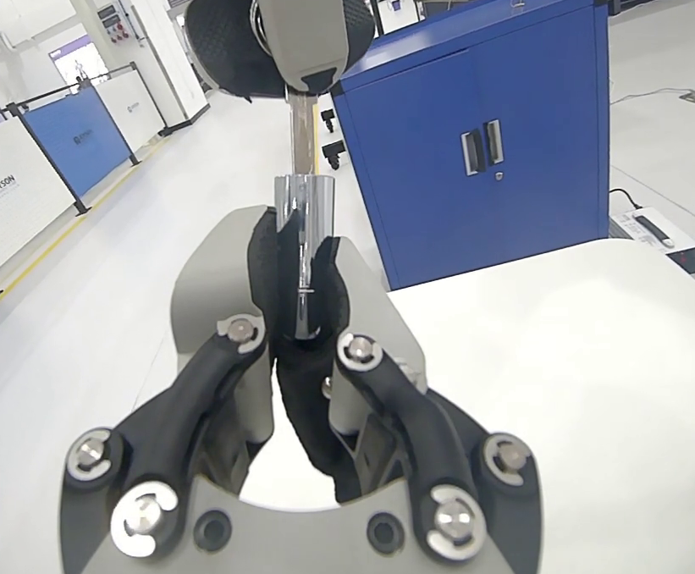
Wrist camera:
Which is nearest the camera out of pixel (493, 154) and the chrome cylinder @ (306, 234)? Going with the chrome cylinder @ (306, 234).
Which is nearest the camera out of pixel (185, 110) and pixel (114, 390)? Going with pixel (114, 390).
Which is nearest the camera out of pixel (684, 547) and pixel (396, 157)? Going with pixel (684, 547).
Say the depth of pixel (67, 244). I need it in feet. I'd say 10.3 feet.
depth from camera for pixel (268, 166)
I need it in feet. I'd say 9.9 feet.
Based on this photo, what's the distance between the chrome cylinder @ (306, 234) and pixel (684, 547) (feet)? I get 1.1 feet.
